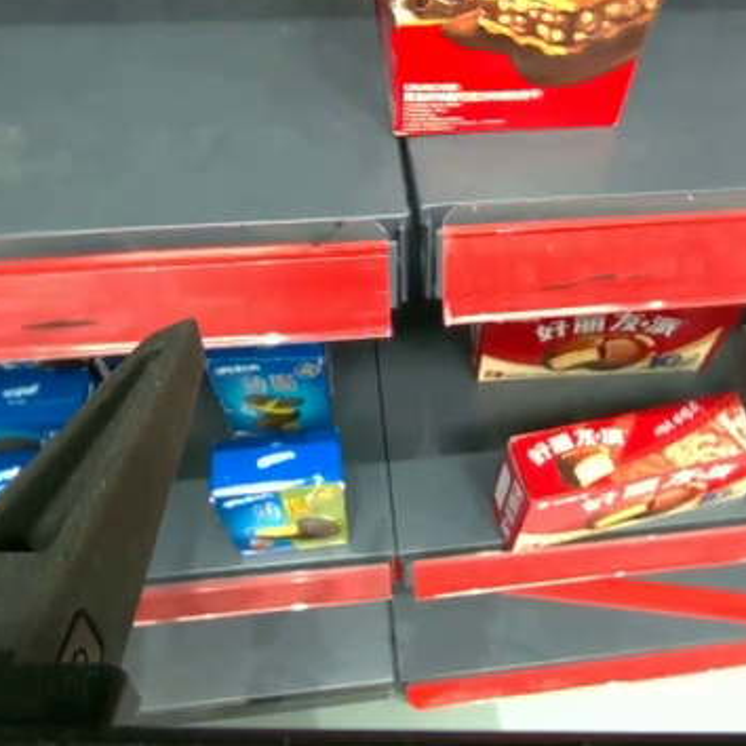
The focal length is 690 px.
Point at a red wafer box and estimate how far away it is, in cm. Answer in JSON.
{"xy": [629, 342], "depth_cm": 71.7}
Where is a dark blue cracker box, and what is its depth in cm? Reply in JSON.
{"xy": [279, 481], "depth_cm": 53.2}
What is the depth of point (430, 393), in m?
0.739
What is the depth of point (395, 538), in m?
0.653
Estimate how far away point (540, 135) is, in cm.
29.5
